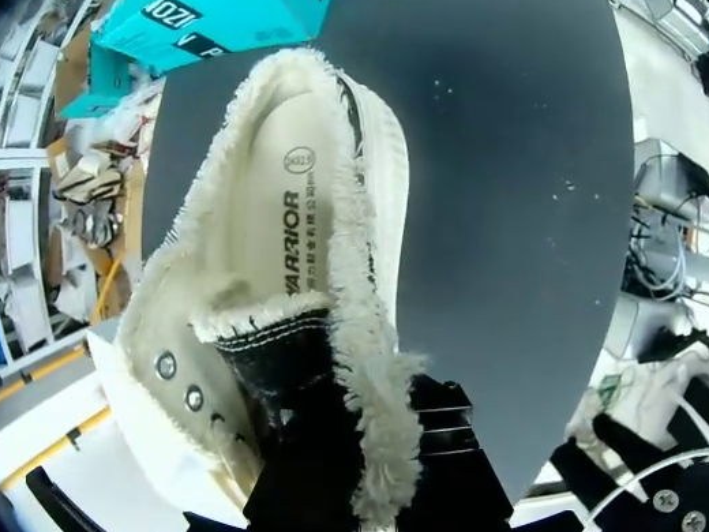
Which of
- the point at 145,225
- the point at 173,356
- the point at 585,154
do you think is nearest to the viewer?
the point at 173,356

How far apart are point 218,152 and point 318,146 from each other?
0.138 ft

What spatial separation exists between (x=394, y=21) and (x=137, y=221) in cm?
161.7

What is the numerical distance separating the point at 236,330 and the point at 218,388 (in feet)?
0.094

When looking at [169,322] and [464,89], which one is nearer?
[169,322]

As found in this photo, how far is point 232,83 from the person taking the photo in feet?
0.982

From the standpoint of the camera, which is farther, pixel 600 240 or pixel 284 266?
pixel 600 240

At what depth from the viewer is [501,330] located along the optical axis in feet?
0.919

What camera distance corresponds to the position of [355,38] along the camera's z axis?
25.9 cm

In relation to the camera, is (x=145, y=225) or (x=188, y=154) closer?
(x=188, y=154)

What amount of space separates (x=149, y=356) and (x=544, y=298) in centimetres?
33.1

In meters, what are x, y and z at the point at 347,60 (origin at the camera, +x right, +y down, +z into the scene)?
(-0.013, -0.231, 0.266)

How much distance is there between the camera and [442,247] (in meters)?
0.281

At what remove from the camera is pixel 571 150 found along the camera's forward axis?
0.750 feet

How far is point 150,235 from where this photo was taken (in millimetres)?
372

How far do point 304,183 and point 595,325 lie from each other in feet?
1.157

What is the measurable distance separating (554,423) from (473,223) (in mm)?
304

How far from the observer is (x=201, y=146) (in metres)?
0.324

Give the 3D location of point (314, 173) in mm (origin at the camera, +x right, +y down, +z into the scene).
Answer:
(-17, -37, 113)

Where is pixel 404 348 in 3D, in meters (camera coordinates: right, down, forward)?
(0.054, 0.092, 0.308)

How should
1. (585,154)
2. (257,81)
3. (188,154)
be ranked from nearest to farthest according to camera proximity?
(257,81) < (585,154) < (188,154)

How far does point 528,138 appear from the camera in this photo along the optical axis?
240mm

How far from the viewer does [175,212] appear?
351 millimetres
